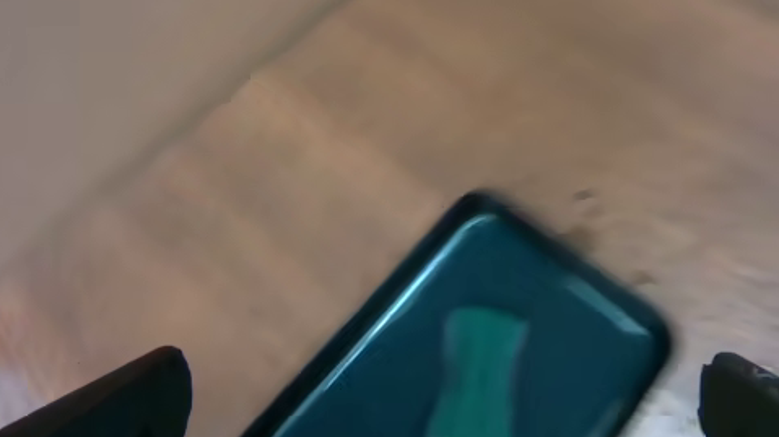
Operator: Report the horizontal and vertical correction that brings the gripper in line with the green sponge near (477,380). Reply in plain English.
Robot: Approximately 2 cm right and 22 cm down.
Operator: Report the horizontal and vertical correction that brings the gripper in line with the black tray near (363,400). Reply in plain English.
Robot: Approximately 6 cm left and 23 cm down.
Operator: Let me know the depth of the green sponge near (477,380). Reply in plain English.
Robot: Estimated at 38 cm.
